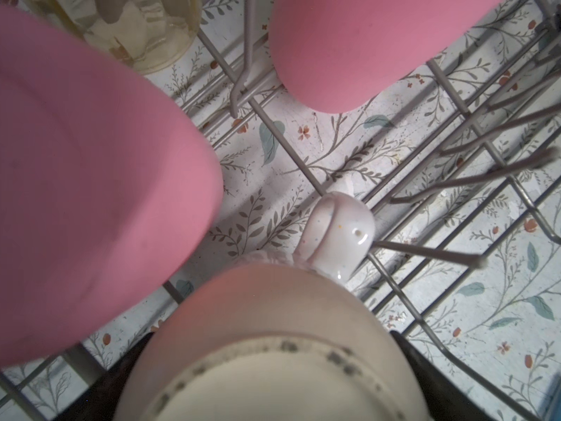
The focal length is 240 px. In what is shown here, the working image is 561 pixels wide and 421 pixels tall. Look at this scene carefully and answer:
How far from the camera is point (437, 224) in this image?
0.201 meters

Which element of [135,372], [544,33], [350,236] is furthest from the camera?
[544,33]

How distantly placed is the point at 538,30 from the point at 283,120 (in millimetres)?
231

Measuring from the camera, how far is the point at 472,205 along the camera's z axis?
0.204 metres

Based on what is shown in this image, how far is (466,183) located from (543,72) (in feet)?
0.390

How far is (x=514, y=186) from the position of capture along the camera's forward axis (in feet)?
0.660

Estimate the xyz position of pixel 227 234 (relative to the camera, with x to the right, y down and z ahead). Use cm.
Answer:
(-4.1, 1.7, 18.0)

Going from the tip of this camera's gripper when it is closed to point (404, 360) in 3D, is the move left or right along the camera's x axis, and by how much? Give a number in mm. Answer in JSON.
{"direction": "right", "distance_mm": 39}

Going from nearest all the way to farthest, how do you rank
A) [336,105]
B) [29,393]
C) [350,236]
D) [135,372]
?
[135,372] → [350,236] → [336,105] → [29,393]

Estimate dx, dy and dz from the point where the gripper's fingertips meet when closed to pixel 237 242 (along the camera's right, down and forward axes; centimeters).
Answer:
(-2.8, -2.8, 8.7)

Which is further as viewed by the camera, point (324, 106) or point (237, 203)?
point (237, 203)

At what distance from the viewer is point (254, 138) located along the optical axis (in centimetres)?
18.2

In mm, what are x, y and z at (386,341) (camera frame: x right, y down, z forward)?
(27, 32, 62)

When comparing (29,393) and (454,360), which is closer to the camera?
(29,393)

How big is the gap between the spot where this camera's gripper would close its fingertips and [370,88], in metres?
0.119

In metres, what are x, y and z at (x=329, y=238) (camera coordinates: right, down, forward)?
(0.018, 0.010, 0.089)

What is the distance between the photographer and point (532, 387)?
212mm

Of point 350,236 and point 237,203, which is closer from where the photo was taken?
point 350,236

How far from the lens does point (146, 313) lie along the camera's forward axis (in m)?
0.172

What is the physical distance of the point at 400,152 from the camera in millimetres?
196

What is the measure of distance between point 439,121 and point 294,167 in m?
0.126

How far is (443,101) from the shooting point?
0.200m

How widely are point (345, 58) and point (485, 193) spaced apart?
18.6 centimetres

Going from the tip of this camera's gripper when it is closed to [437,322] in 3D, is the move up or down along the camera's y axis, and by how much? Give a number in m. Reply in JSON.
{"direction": "down", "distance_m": 0.036}

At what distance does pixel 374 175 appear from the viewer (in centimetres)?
19.4

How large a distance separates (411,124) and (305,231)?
0.513 ft

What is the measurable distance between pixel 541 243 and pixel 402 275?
5.01 inches
